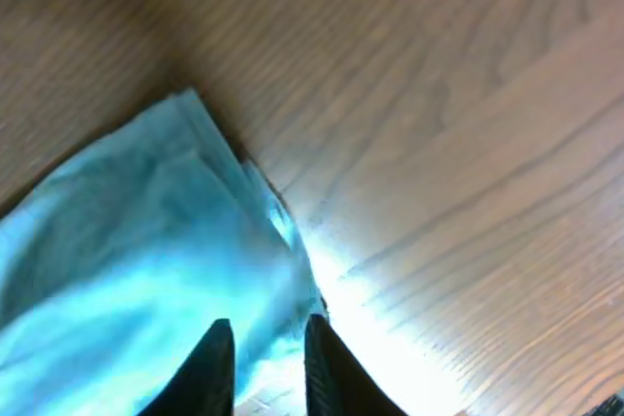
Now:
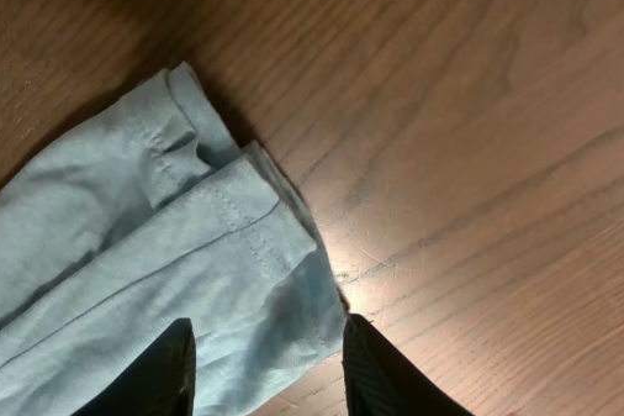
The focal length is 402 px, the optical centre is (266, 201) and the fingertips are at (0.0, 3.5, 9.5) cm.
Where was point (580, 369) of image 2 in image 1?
[518, 369]
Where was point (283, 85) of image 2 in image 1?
[255, 124]
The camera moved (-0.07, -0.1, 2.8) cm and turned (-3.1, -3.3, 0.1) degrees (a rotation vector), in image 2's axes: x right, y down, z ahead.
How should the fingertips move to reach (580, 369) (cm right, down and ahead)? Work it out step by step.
In image 1: (518, 369)
Lens distortion: small
With the camera's turn undone = (518, 369) rotated by (3.1, 3.3, -0.1) degrees = (546, 349)
Disparity in x = 546 - 580 = -34 px
Pixels from centre = 546 - 266 = 280 px
Depth = (focal length * move right - pixels from centre * move ahead) / disparity = (402 * (-0.07) - 280 * 2.8) / (-34) = (-28.14 - 784) / (-34) = -812.14 / (-34) = 23.9 cm
Right of the camera ~ 18.9 cm
Down from the camera ~ 10.1 cm
Offset = (right, down, depth) - fingertips = (18.9, 10.1, 23.9) - (0.0, 3.5, 9.5) = (18.9, 6.6, 14.4) cm
Between the fingers? no
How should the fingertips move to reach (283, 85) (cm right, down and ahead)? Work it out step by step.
In image 1: (255, 124)
Lens distortion: small
With the camera's turn undone = (255, 124) rotated by (3.1, 3.3, -0.1) degrees = (278, 101)
Disparity in y = 101 - 85 = 16 px
Pixels from centre = 101 - 201 = -100 px
Depth = (focal length * move down - pixels from centre * move ahead) / disparity = (402 * (-0.1) - (-100) * 2.8) / 16 = (-40.2 - (-280)) / 16 = 239.8 / 16 = 15.0 cm
Right of the camera = (x - centre x) * depth / focal length = (283 - 266) * 15.0 / 402 = 0.6 cm
Down from the camera = (y - centre y) * depth / focal length = (85 - 201) * 15.0 / 402 = -4.3 cm
Offset = (right, down, depth) - fingertips = (0.6, -4.3, 15.0) - (0.0, 3.5, 9.5) = (0.6, -7.8, 5.5) cm
Between the fingers? no
